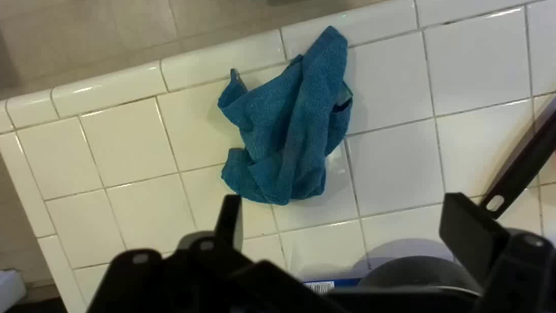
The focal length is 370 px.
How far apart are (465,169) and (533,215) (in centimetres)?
10.7

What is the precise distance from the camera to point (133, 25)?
1.443 meters

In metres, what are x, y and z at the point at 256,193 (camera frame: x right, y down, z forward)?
(-0.028, 0.047, 0.482)

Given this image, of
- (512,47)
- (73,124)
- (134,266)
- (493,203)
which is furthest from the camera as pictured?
(73,124)

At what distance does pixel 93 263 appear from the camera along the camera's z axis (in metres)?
0.564

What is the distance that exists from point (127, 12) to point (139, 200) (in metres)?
1.159

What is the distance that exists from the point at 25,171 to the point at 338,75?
462 mm

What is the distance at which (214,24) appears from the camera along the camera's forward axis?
1.408 meters

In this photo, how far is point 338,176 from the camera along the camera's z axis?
0.487 metres

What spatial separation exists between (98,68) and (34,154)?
1.098 m

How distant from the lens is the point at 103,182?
1.732 ft

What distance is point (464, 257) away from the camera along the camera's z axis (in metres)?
0.143

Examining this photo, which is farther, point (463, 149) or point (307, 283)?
point (307, 283)

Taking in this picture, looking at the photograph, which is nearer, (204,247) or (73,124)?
(204,247)

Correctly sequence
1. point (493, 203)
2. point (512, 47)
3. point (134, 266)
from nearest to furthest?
point (134, 266) → point (512, 47) → point (493, 203)

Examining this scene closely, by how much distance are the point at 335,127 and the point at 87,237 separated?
40.2cm

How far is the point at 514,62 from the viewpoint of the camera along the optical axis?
1.414 feet

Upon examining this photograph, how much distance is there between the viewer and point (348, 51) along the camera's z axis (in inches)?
17.58

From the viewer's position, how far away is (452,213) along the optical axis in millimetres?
153

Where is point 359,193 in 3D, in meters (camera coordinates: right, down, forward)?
(0.108, 0.049, 0.491)

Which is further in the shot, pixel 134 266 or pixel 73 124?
pixel 73 124

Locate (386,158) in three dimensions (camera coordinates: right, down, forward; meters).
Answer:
(0.139, 0.002, 0.475)

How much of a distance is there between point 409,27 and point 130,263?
1.384ft
